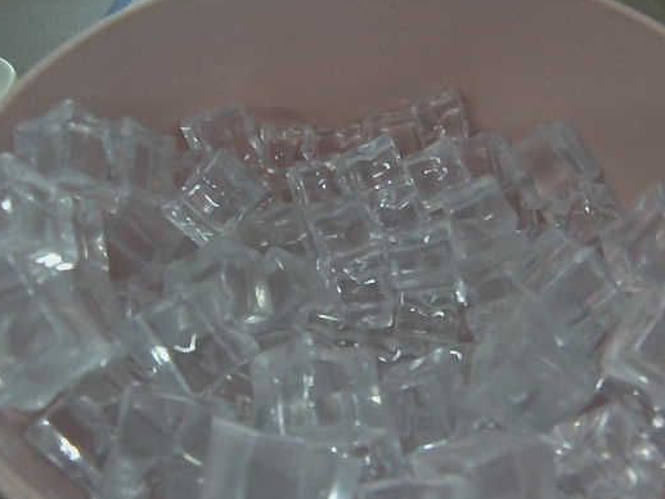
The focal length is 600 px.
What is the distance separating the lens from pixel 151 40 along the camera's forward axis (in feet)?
0.636

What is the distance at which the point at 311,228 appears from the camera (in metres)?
0.196

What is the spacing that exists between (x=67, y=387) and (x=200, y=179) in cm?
7.8

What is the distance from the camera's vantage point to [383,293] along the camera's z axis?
186mm

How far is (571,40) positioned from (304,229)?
4.21 inches

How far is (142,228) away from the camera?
173 mm

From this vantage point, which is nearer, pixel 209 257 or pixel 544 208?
pixel 209 257

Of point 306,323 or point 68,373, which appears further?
point 306,323

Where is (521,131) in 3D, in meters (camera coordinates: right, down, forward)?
(0.069, -0.043, 0.216)

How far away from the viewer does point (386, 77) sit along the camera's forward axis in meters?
0.224

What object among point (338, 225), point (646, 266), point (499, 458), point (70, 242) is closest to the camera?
point (499, 458)

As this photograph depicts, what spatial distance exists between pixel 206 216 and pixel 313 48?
0.079 m

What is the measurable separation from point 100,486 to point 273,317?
73 millimetres

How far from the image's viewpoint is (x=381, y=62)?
22.1cm

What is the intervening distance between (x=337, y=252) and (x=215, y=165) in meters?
0.047

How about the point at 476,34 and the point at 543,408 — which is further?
the point at 476,34

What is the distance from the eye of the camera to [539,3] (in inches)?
7.59

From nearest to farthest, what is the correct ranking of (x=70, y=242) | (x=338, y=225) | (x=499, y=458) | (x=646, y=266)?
(x=499, y=458), (x=70, y=242), (x=646, y=266), (x=338, y=225)

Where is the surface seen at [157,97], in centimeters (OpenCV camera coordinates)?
(-5.8, -5.1, 20.3)

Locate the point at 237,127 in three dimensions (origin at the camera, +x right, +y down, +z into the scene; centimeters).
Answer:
(-3.4, -4.3, 21.4)

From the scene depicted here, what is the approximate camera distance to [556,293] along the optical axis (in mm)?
155

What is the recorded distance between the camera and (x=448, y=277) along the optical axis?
18.4cm

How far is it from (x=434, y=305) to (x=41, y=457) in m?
0.111
